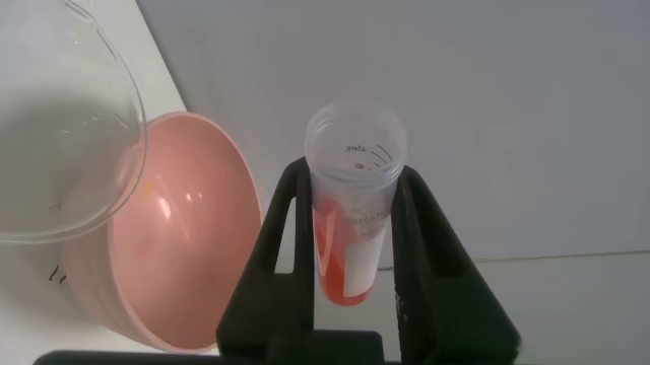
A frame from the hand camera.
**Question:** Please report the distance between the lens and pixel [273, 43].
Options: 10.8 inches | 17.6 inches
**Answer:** 10.8 inches

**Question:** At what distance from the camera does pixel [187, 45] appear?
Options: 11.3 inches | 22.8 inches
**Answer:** 11.3 inches

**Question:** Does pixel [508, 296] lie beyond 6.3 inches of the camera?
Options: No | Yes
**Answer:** Yes

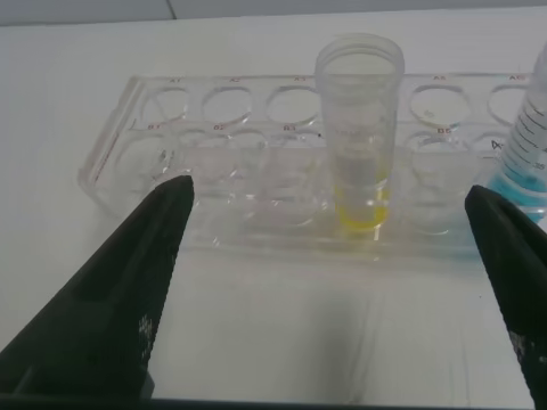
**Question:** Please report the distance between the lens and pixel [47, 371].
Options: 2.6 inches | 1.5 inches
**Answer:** 2.6 inches

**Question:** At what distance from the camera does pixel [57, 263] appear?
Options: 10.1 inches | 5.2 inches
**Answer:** 10.1 inches

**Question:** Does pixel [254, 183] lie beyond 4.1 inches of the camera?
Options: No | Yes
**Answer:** Yes

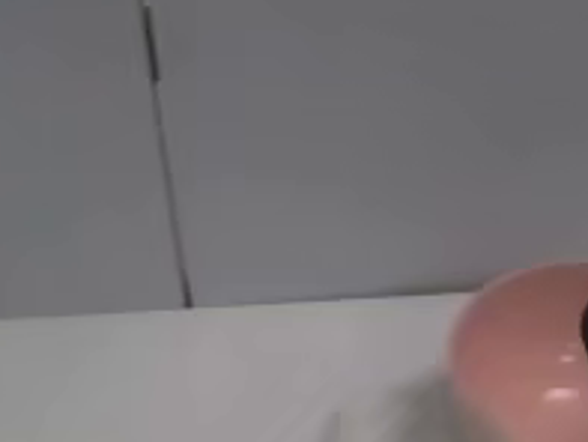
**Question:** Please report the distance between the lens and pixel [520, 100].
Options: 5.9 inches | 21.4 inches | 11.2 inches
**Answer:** 21.4 inches

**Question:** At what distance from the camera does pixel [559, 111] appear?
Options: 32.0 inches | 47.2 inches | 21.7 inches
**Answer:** 21.7 inches

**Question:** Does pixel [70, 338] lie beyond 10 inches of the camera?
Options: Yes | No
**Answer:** Yes

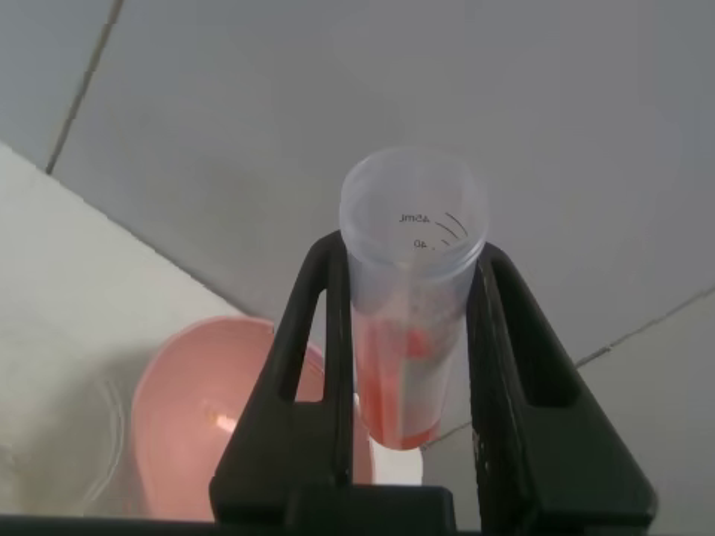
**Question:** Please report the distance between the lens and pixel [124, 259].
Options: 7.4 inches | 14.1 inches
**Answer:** 14.1 inches

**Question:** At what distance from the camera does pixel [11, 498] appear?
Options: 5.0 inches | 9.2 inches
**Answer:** 9.2 inches

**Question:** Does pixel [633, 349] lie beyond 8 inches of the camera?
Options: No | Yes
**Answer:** Yes

